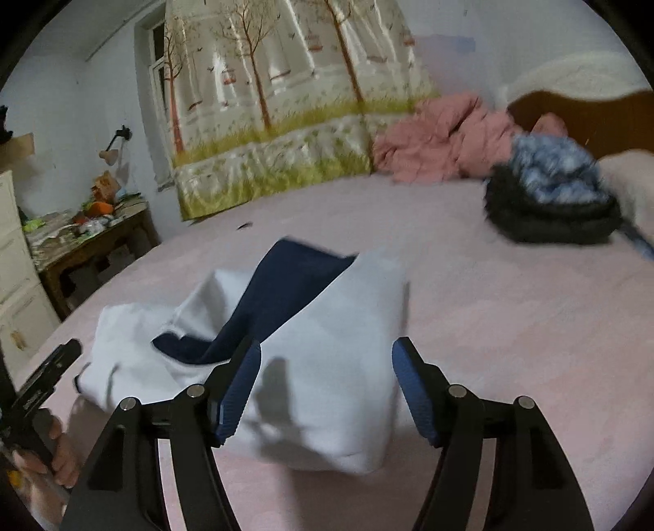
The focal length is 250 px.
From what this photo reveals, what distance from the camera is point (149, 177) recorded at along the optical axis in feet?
4.634

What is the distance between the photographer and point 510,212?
339mm

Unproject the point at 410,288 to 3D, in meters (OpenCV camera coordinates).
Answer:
(0.104, 0.016, 0.306)

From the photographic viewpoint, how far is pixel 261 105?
116.1cm

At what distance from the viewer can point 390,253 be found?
1.357ft

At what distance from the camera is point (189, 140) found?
45.65 inches

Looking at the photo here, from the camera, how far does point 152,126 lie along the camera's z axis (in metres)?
1.276

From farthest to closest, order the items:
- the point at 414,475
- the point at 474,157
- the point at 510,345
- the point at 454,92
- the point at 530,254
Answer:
the point at 454,92
the point at 474,157
the point at 530,254
the point at 510,345
the point at 414,475

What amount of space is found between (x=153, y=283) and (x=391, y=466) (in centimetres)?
70.0

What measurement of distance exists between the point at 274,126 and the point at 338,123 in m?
0.358

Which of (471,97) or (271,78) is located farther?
(271,78)

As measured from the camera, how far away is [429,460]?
114mm

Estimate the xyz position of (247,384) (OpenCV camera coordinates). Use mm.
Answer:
(-32, 43, 91)

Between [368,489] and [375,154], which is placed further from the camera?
[375,154]

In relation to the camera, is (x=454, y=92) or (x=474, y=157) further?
(x=454, y=92)

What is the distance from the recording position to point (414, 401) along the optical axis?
0.080 metres

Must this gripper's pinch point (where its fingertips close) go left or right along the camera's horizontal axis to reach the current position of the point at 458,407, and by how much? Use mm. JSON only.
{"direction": "right", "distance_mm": 39}

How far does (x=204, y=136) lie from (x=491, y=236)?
4.839 ft

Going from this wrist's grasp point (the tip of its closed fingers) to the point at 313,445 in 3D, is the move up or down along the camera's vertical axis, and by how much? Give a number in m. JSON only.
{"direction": "down", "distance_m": 0.057}

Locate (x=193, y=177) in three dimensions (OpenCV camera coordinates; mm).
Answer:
(-790, -585, 1257)

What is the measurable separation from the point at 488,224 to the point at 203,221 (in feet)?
4.364

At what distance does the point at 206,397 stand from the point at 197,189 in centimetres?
152.9

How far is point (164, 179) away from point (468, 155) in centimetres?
185.4

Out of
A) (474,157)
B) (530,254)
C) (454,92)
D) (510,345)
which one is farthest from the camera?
(454,92)

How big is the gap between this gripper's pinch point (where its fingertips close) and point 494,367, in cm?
14.3

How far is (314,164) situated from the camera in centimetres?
127.3

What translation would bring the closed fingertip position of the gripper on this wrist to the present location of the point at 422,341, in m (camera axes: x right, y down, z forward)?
(0.087, 0.024, 0.088)
